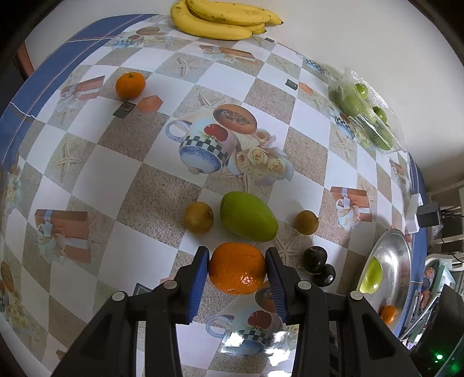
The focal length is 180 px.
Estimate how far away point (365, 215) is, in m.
0.221
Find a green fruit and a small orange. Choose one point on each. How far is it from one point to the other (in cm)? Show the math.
Green fruit: pixel (245, 215), depth ≈ 14.0 cm
Small orange: pixel (129, 85), depth ≈ 14.2 cm
Offset in the image plane ≈ 19.1 cm
Depth offset = 14.2 − 14.0 = 0.2 cm
Straight-line distance = √(offset in the image plane² + depth offset²) = √(19.1² + 0.2²) = 19.1 cm
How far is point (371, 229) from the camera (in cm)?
22.1
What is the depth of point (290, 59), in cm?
25.7
